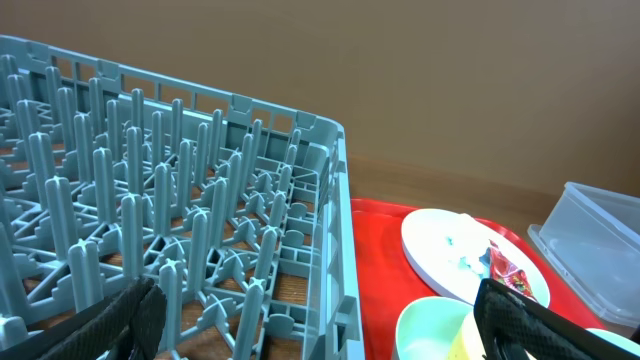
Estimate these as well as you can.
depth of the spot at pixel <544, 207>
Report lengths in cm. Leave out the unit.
66.1
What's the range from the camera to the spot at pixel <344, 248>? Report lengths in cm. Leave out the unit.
23.1
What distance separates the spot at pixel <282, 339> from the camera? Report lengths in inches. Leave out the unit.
10.4
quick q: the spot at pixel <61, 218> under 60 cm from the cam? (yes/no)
Yes
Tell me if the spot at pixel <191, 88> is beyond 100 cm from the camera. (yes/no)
No
